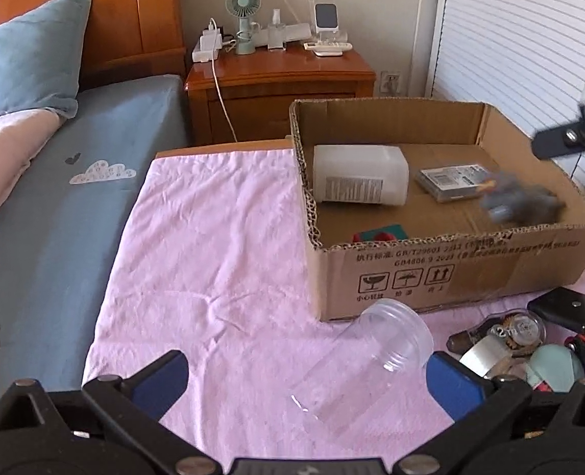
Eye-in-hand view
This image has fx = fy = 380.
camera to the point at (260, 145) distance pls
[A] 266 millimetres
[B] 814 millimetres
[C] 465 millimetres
[C] 465 millimetres
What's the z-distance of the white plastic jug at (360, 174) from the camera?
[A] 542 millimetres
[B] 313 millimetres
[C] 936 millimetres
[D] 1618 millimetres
[B] 313 millimetres
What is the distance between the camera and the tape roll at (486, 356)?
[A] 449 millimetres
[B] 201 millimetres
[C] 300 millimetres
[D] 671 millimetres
[B] 201 millimetres
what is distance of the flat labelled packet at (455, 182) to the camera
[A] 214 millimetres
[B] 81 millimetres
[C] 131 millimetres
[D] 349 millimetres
[D] 349 millimetres
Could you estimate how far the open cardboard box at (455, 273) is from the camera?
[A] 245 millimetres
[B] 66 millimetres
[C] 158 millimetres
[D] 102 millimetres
[A] 245 millimetres
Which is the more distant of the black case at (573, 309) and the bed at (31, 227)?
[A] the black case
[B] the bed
[B] the bed
